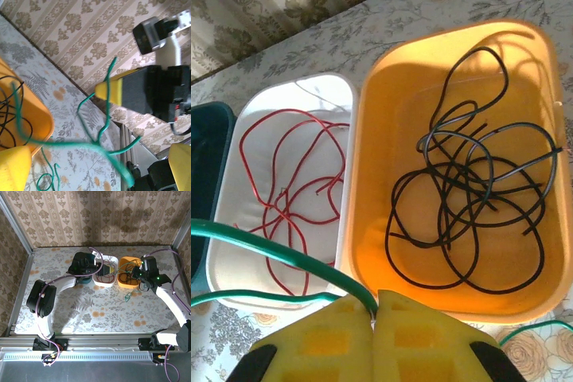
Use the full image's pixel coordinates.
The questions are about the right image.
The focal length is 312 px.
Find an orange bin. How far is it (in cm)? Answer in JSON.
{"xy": [382, 151], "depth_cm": 31.7}
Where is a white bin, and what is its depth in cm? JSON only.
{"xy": [334, 95], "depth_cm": 35.2}
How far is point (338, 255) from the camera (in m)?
0.259
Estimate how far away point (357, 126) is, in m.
0.289
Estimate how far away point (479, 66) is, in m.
0.307
